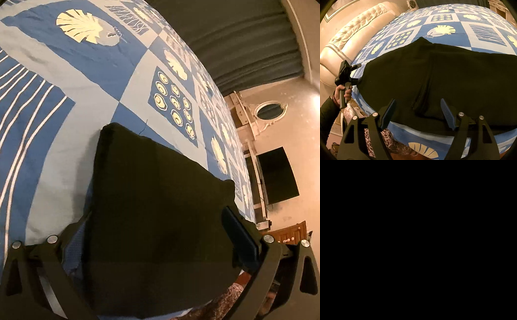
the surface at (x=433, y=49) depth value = 19 cm
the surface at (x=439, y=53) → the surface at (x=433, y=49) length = 3 cm
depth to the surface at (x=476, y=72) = 13 cm
